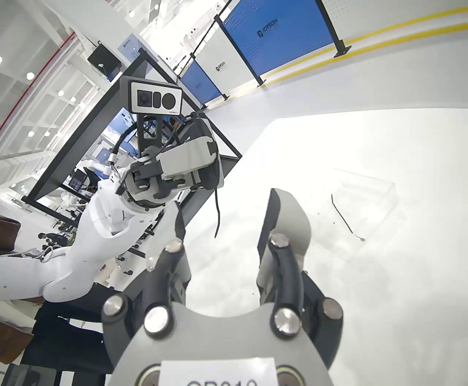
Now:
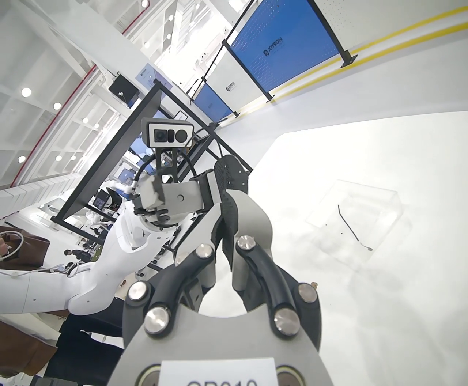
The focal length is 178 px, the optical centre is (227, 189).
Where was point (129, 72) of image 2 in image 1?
[111, 42]
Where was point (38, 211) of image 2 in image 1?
[10, 191]
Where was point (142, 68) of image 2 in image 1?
[126, 39]
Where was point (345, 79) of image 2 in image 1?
[339, 69]
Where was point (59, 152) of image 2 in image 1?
[31, 127]
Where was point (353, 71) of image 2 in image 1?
[347, 61]
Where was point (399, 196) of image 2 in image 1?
[394, 188]
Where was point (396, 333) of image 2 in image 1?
[386, 323]
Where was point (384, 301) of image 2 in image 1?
[375, 291]
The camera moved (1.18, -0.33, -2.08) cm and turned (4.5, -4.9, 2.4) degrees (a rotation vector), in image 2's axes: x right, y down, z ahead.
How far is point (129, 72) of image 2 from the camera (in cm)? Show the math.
In image 1: (111, 42)
Lens distortion: too large to triangulate
Estimated depth ≈ 283.1 cm
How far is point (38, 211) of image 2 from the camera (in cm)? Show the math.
In image 1: (10, 191)
Lens distortion: too large to triangulate
Estimated depth ≈ 376.6 cm
